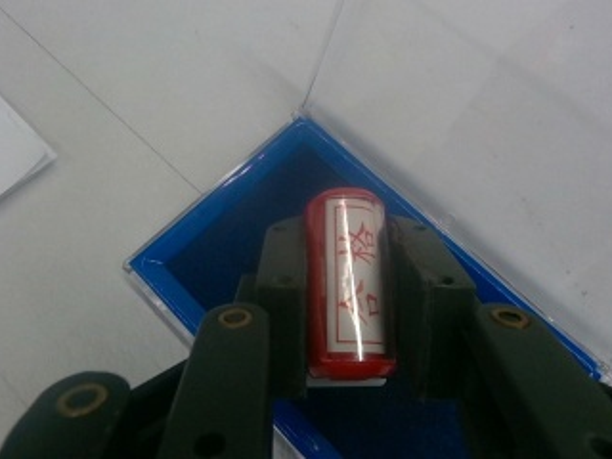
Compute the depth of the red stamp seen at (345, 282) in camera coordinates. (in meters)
~0.093 m
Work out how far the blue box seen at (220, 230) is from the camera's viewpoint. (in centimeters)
~14.2 cm
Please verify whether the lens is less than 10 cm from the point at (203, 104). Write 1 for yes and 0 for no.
0
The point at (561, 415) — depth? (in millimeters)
~50 mm
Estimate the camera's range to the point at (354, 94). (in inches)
~7.1 in
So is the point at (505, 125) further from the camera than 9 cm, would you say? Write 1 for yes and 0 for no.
1
